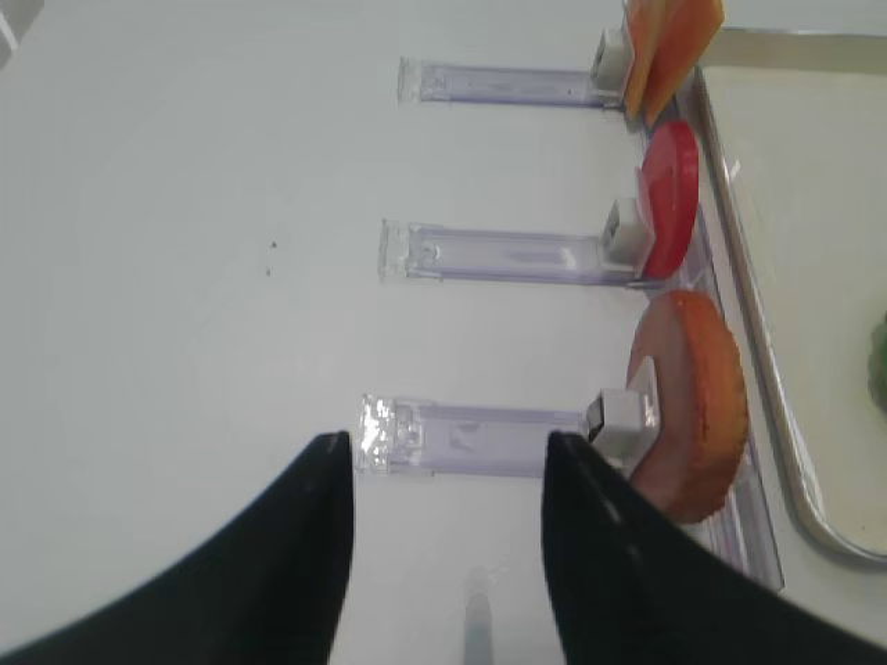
> Moving the tray at (801, 193) which way, left or right, would make it less off-centre in the picture?
A. left
B. right
A. left
> Does the orange cheese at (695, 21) come after or before the image centre in a left-to-right scan?
A. before
B. after
B. after
> Should someone who says the orange cheese appears left of the gripper in the wrist camera view be corrected?
A. yes
B. no
A. yes
> Which way does the tray at (801, 193) travel if it's shoved inward, toward the photo's middle, right or left?
A. left
B. right
A. left
